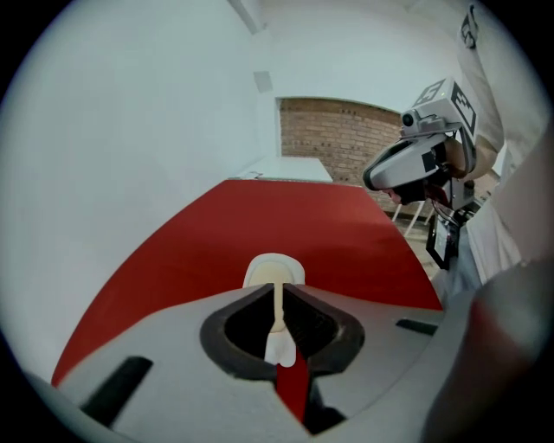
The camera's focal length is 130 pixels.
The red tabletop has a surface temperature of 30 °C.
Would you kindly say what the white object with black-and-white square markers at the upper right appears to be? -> It appears to be a hand-held gripper device with printed marker tags on it.
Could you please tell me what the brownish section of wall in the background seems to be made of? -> Bricks
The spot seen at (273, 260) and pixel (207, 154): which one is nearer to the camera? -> The spot seen at (273, 260)
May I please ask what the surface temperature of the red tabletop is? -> 30 °C
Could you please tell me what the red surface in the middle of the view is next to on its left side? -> The red surface is next to a plain white wall.
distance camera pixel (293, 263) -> About 7.2 inches
